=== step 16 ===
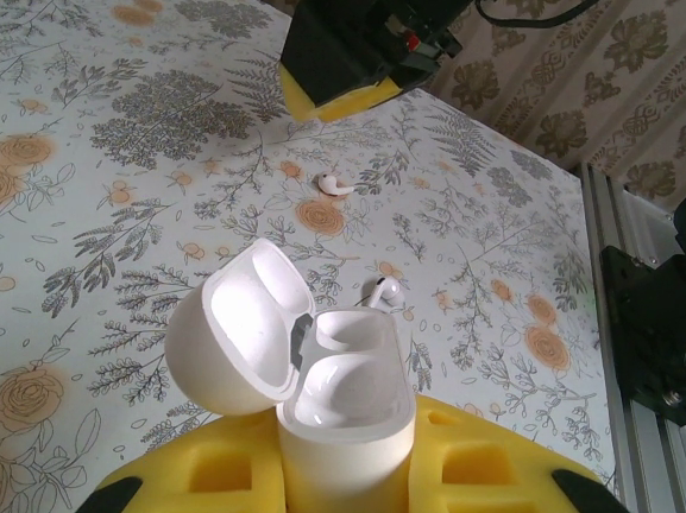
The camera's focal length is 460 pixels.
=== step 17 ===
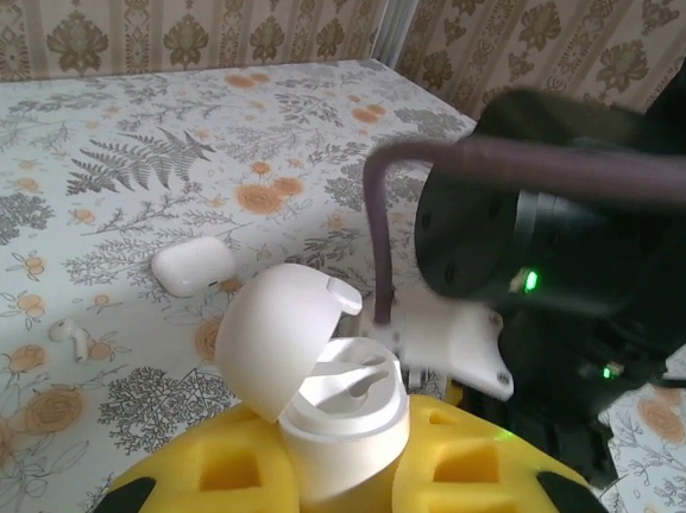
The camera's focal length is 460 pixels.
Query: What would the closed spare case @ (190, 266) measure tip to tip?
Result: 5.8 cm.
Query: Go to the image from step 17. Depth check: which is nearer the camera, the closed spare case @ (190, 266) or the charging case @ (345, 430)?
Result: The charging case.
